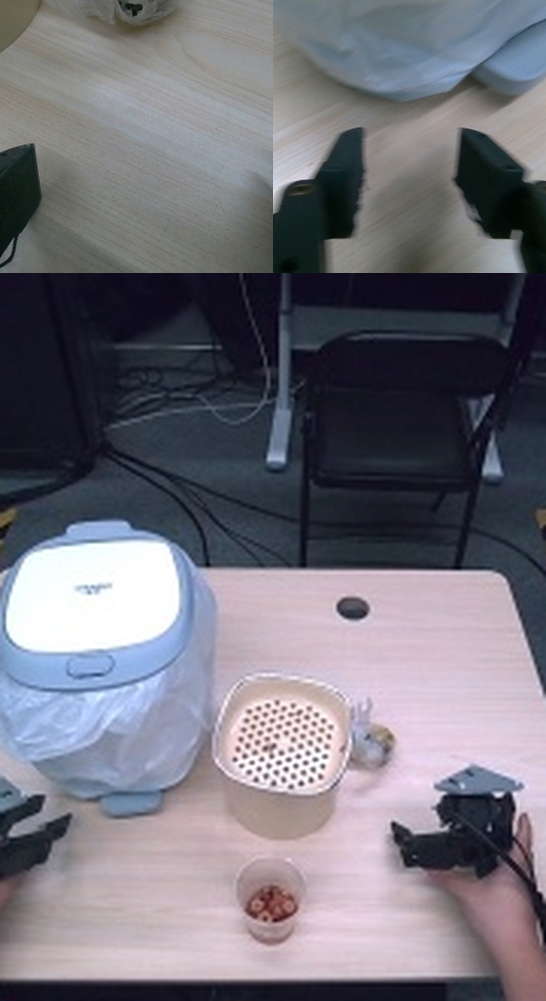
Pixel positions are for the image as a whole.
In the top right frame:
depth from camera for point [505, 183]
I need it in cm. 7.3 centimeters
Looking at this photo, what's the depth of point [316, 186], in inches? 2.6 inches
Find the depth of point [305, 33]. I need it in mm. 88 millimeters
